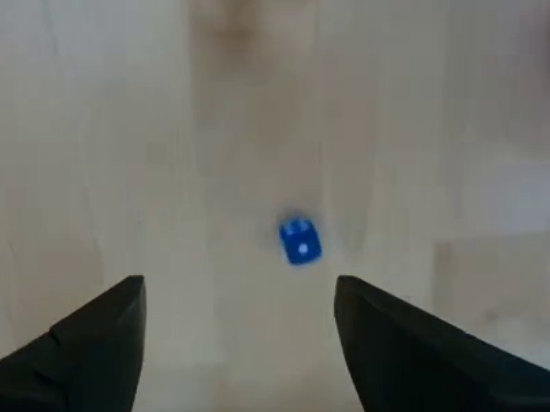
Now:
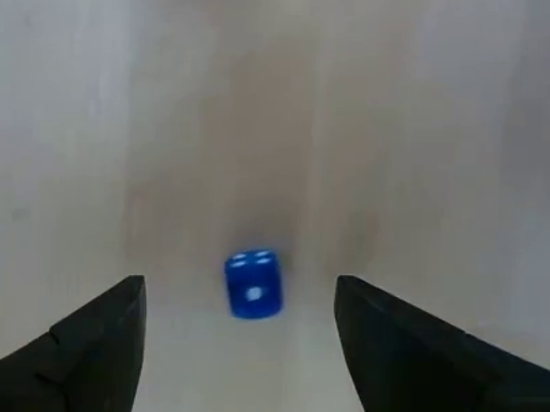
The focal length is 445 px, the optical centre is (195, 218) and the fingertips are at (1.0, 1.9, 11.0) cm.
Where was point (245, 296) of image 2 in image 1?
[298, 250]
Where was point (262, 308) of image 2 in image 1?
[308, 257]
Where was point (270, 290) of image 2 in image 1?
[313, 246]
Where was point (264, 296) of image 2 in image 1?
[310, 250]
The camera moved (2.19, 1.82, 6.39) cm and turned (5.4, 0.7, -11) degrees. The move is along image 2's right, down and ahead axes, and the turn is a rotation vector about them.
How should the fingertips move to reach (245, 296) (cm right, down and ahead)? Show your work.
Same point in image 1: (298, 250)
Lens distortion: small
Without the rotation = (298, 250) rotated by (-5.4, -0.7, 11) degrees = (282, 311)
Shift in x = 282 − 245 = 37 px
Pixels from centre = 282 − 195 = 87 px
Depth = (focal length × move right − pixels from centre × move ahead) / shift = (445 × 2.19 − 87 × 6.39) / 37 = (974.55 − 555.93) / 37 = 418.62 / 37 = 11.3 cm
Right of the camera = (x − centre x) × depth / focal length = (245 − 195) × 11.3 / 445 = 1.3 cm
Down from the camera = (y − centre y) × depth / focal length = (296 − 218) × 11.3 / 445 = 2.0 cm
From the fingertips = (right, down, depth) − fingertips = (1.3, 2.0, 11.3) − (1.0, 1.9, 11.0) = (0.3, 0.1, 0.3) cm
Would the fingertips close on that exact spot? yes
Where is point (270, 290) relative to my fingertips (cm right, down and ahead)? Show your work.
Same point in image 1: (313, 246)
Lens distortion: small
Without the rotation = (313, 246) rotated by (-5.4, -0.7, 11) degrees = (297, 310)
Shift in x = 297 − 270 = 27 px
Pixels from centre = 297 − 195 = 102 px
Depth = (focal length × move right − pixels from centre × move ahead) / shift = (445 × 2.19 − 102 × 6.39) / 27 = (974.55 − 651.78) / 27 = 322.77 / 27 = 12.0 cm
Right of the camera = (x − centre x) × depth / focal length = (270 − 195) × 12.0 / 445 = 2.0 cm
Down from the camera = (y − centre y) × depth / focal length = (290 − 218) × 12.0 / 445 = 1.9 cm
From the fingertips = (right, down, depth) − fingertips = (2.0, 1.9, 12.0) − (1.0, 1.9, 11.0) = (1.0, 0.0, 1.0) cm
Would the fingertips close on that exact spot? maybe
